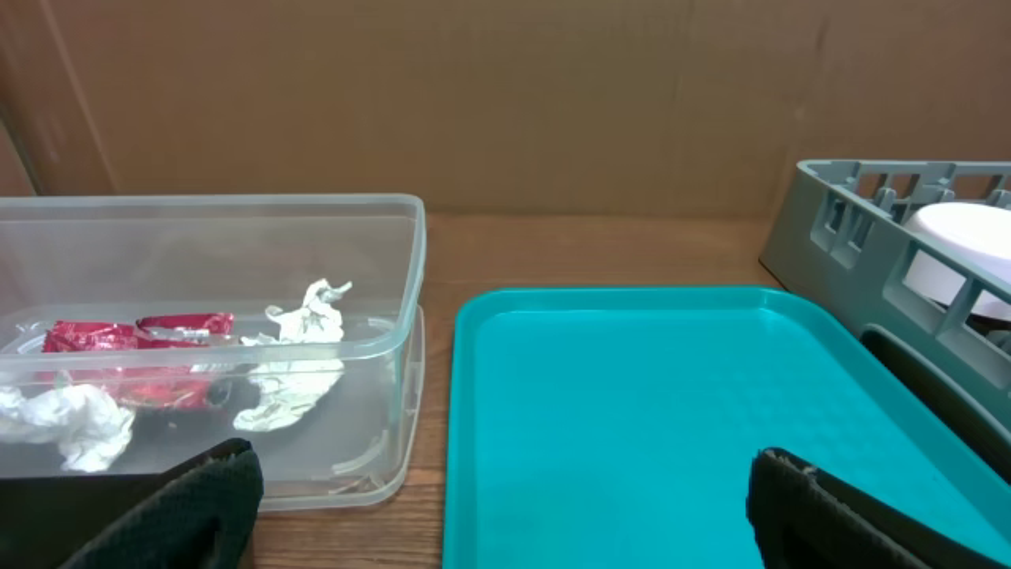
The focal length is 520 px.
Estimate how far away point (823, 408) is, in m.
0.343
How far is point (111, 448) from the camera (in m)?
0.278
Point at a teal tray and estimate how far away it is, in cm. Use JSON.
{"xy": [629, 388], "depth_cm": 35.7}
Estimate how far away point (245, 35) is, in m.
0.528
